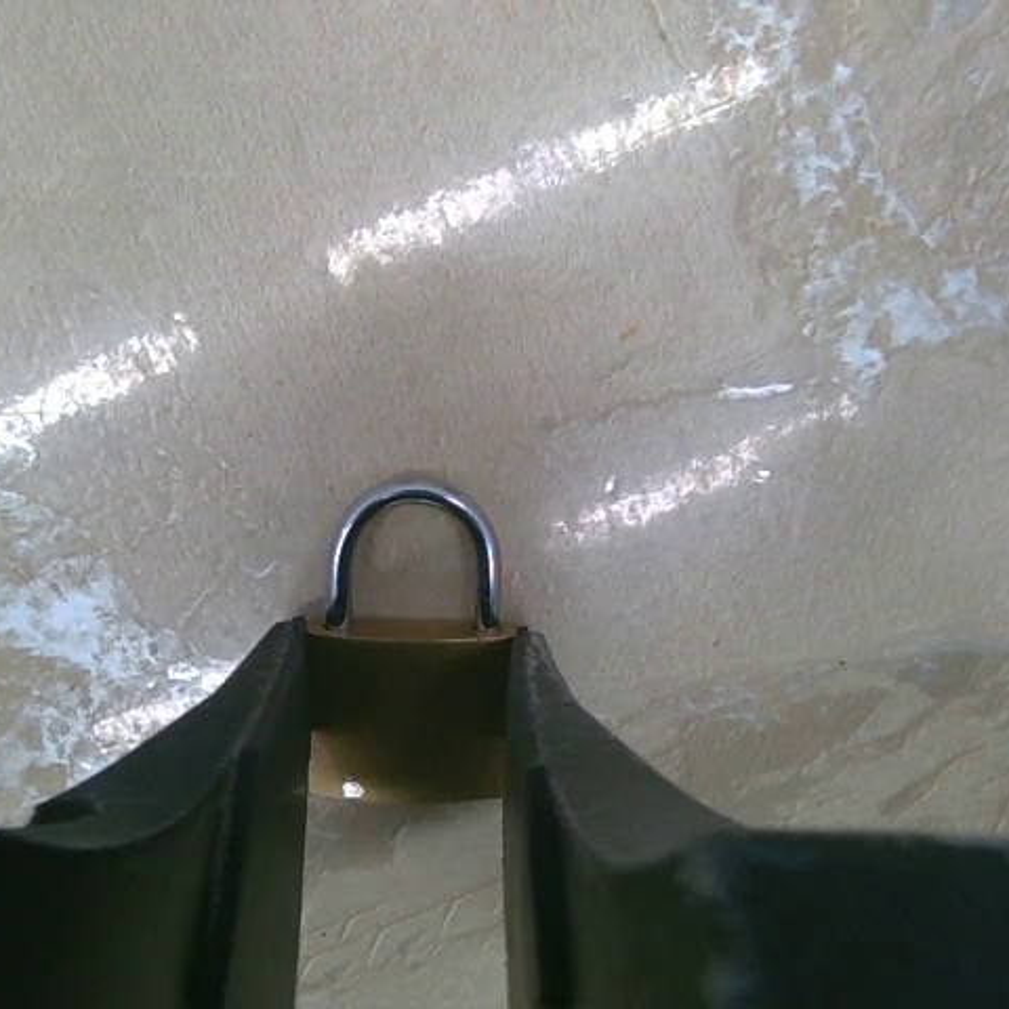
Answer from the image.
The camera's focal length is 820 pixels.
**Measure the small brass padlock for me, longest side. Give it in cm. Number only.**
5.6

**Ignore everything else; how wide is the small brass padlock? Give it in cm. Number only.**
3.5

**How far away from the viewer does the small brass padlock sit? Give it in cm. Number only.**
13.9

